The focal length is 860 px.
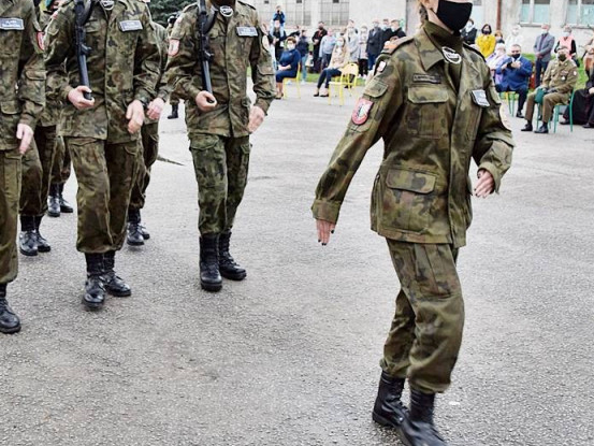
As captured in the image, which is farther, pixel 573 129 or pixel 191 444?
pixel 573 129

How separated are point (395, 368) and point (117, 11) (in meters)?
3.15

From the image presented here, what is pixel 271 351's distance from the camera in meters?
4.91

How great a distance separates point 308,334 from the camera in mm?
5226

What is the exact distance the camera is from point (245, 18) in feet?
20.3

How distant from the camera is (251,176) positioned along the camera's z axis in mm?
10663

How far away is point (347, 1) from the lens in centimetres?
3963

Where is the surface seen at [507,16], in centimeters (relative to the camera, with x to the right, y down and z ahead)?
(852, -839, 3542)

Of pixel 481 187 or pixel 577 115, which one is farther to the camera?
pixel 577 115

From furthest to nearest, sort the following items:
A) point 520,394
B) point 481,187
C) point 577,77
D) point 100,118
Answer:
1. point 577,77
2. point 100,118
3. point 520,394
4. point 481,187

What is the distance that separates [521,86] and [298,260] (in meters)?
13.6

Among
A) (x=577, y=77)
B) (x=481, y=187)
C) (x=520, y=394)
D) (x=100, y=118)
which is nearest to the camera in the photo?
(x=481, y=187)

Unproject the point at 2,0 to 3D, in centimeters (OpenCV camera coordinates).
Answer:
(-179, -136, 509)

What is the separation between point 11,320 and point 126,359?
34.1 inches

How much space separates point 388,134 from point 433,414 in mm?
1250

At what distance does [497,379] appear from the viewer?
184 inches

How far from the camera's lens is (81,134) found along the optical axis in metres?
5.56

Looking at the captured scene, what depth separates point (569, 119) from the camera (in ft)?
57.6

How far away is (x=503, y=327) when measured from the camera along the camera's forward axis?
5546mm

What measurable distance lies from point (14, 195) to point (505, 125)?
2.96 m

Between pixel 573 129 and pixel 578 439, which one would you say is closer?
pixel 578 439

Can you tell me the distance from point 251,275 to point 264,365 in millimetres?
1774

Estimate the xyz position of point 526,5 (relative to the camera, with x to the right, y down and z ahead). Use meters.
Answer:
(9.19, -8.72, 35.02)
